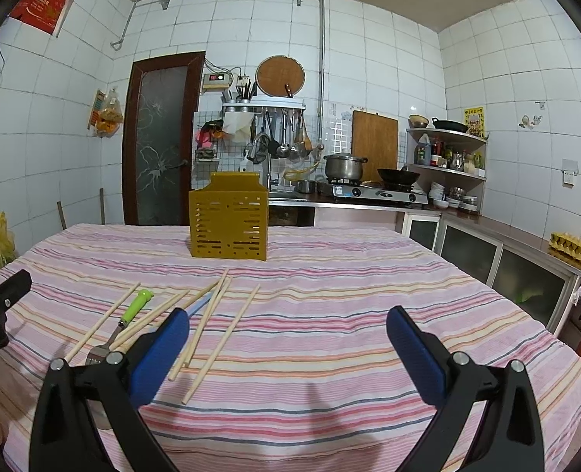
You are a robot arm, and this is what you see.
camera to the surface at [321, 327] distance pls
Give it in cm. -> 26.1 centimeters.
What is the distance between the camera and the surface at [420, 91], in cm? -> 169.8 centimeters.
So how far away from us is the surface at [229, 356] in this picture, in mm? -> 206 millimeters.
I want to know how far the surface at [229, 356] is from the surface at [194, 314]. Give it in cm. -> 8.7 centimeters.
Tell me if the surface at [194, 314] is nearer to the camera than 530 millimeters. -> Yes.
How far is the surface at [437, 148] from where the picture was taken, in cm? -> 164.7 centimeters.
